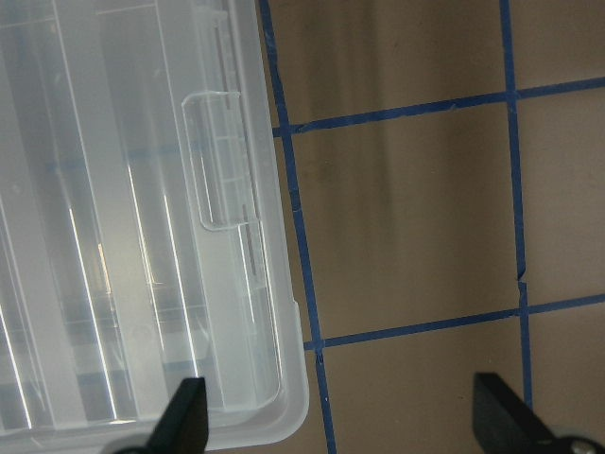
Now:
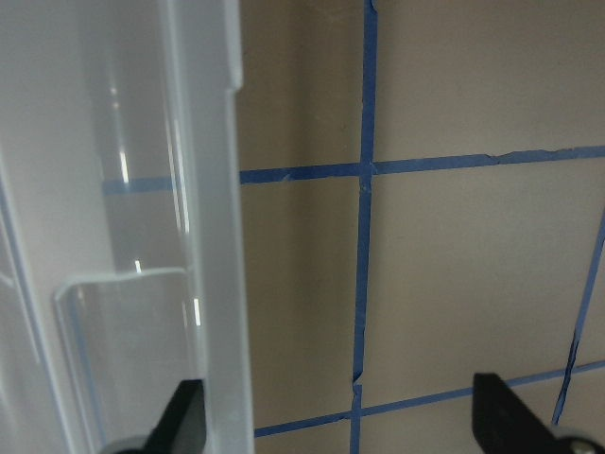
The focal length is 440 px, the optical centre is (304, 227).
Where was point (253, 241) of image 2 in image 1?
[432, 157]
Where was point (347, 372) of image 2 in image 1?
[512, 269]
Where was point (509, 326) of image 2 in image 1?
out of view
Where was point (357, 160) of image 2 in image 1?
[503, 89]
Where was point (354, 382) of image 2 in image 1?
[519, 280]
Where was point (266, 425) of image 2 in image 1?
[448, 317]
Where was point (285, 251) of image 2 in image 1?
[455, 163]
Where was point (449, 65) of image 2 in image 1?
[565, 13]
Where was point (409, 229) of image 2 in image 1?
[551, 141]
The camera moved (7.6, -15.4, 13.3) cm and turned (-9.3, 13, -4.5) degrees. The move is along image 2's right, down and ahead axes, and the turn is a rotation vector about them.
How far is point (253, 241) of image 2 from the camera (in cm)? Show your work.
Same point in image 1: (432, 157)
Lens distortion: small
Without the rotation = (432, 157) rotated by (9.3, -13, 4.5) degrees = (339, 92)
Disparity in y = 92 - 241 = -149 px
Pixels from centre = 92 - 227 = -135 px
Depth = (focal length * move down - pixels from centre * move ahead) / disparity = (440 * (-15.4) - (-135) * 13.3) / (-149) = (-6776 - (-1795.5)) / (-149) = -4980.5 / (-149) = 33.4 cm
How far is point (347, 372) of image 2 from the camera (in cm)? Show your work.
Same point in image 1: (512, 269)
Lens distortion: small
Without the rotation = (512, 269) rotated by (9.3, -13, 4.5) degrees = (398, 208)
Disparity in y = 208 - 372 = -164 px
Pixels from centre = 208 - 227 = -19 px
Depth = (focal length * move down - pixels from centre * move ahead) / disparity = (440 * (-15.4) - (-19) * 13.3) / (-164) = (-6776 - (-252.7)) / (-164) = -6523.3 / (-164) = 39.8 cm
